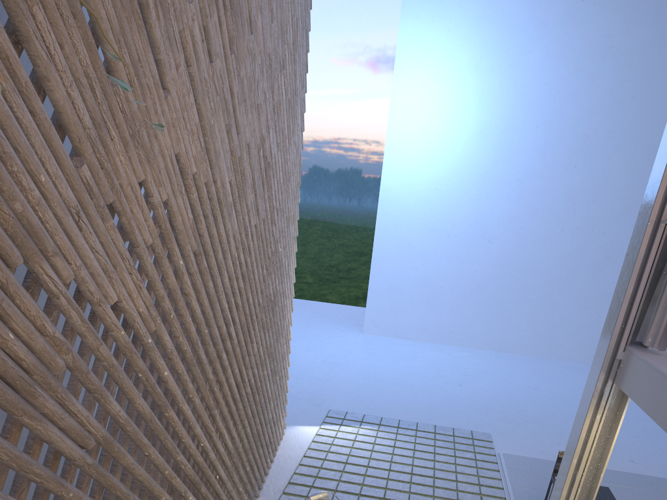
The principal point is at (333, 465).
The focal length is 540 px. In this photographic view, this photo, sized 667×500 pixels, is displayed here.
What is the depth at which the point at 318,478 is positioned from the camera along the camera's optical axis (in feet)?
13.0

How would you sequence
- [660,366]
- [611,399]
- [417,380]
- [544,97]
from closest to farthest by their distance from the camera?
[660,366], [611,399], [417,380], [544,97]

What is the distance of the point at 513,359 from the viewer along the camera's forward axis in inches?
316

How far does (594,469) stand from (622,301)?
804mm

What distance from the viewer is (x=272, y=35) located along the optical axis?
2.44 meters

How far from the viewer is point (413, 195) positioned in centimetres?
773

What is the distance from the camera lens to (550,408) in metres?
6.03

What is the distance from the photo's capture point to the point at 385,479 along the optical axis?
4.05 m

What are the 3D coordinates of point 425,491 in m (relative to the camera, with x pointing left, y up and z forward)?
(-0.67, -0.19, 3.91)

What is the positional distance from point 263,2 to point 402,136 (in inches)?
238

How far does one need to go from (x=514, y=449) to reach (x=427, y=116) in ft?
17.2

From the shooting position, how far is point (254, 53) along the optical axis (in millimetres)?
2149

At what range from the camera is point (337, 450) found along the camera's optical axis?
14.5 feet

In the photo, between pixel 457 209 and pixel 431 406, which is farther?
pixel 457 209

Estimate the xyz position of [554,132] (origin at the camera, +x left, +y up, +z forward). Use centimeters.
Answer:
(-294, 442, 712)

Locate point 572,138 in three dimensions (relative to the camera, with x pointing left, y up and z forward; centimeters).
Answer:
(-318, 434, 712)

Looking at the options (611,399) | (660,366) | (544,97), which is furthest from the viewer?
(544,97)

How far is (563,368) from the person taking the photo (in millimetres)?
7841

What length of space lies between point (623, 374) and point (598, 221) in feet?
21.2

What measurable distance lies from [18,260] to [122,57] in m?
0.59

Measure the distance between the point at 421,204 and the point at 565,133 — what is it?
2.01m

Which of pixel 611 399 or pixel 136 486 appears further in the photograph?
pixel 611 399

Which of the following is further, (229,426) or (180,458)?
(229,426)
